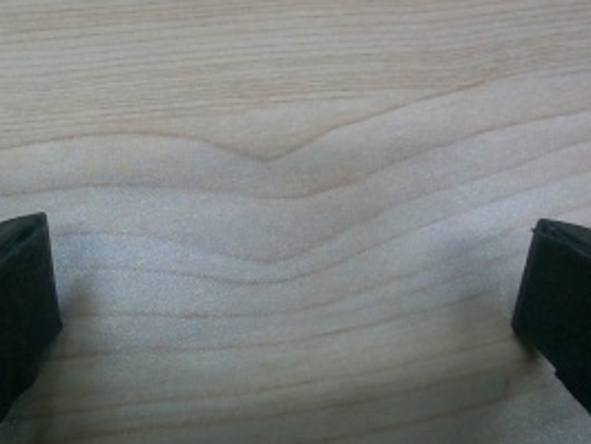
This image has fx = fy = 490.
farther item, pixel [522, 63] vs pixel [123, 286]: pixel [522, 63]
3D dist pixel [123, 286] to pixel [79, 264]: 1.2 centimeters
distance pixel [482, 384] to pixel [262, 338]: 4.6 centimeters
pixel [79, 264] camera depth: 10.4 centimeters
